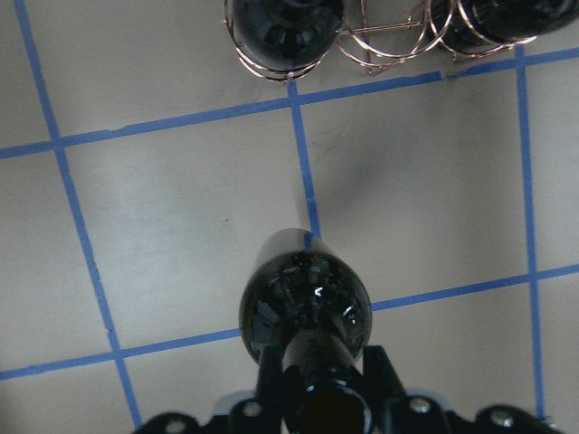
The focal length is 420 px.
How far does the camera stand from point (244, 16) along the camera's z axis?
252 millimetres

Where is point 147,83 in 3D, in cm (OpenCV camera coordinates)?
(-14.6, -13.0, 41.5)

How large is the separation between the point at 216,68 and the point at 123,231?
0.645ft

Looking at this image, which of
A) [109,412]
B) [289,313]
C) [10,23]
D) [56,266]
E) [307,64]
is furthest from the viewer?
[109,412]

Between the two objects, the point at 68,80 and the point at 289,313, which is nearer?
the point at 289,313

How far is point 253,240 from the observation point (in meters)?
0.454

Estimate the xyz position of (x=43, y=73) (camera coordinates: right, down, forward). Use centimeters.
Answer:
(-24.6, -13.8, 40.8)

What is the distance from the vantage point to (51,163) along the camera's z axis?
42.6 cm

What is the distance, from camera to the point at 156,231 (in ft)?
1.463

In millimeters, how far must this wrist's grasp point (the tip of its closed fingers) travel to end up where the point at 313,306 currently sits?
45

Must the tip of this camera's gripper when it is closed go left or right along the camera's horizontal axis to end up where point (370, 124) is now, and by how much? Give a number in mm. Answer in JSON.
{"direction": "right", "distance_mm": 68}

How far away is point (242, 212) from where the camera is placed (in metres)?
0.447

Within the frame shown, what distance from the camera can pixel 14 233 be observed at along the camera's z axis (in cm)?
43.9

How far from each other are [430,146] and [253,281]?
0.296 meters

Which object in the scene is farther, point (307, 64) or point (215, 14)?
point (215, 14)

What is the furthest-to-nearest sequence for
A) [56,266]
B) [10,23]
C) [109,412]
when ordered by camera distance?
[109,412], [56,266], [10,23]

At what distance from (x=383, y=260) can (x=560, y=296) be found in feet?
0.714

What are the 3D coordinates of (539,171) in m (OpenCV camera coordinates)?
(0.267, -0.047, 0.455)

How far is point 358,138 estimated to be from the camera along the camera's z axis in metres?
0.438

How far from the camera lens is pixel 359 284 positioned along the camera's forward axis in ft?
0.742

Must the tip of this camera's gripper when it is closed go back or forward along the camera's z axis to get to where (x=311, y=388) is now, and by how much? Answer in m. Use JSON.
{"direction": "back", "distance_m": 0.035}

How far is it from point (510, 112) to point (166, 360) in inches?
18.32

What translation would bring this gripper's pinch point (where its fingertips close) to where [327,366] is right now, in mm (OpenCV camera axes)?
(0, -11, -26)

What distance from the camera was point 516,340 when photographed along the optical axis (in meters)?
0.496

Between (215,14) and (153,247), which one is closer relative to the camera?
(215,14)

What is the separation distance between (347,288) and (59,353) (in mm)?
403

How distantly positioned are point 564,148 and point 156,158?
0.435 metres
